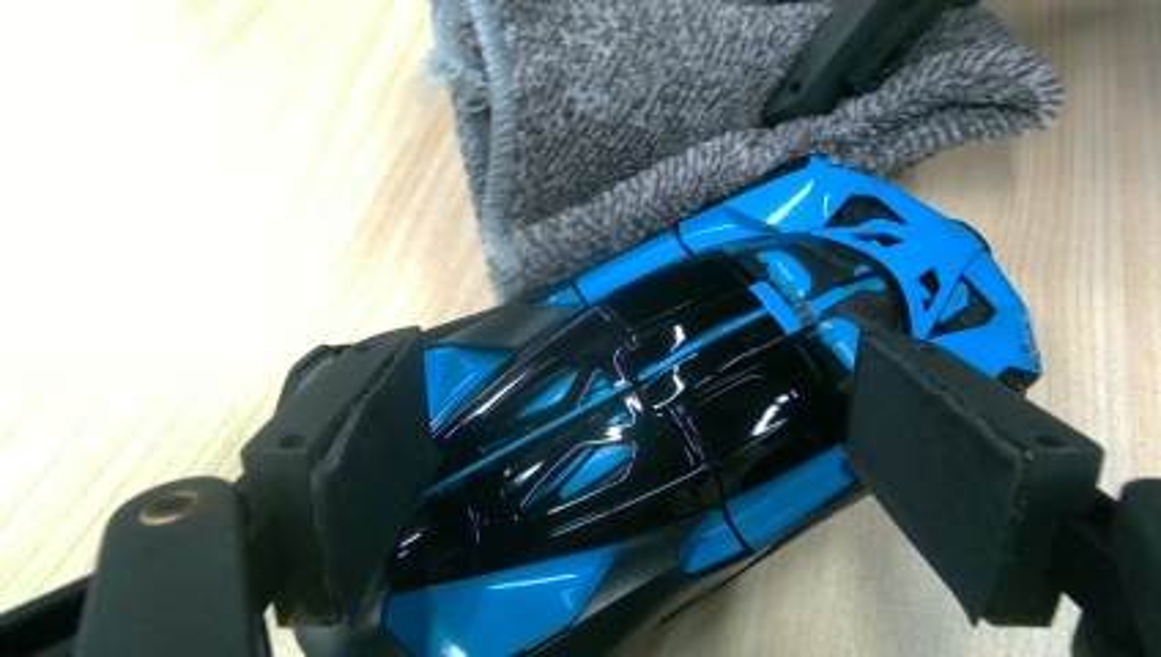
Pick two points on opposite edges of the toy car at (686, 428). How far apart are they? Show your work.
Physical size ≈ 5.6 cm
Edges: (611, 261), (749, 565)
Size in the image = √((749 − 611)² + (565 − 261)²) = 334 px
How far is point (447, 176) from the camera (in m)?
0.173
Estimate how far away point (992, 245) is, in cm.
15.4
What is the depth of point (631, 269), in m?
0.109
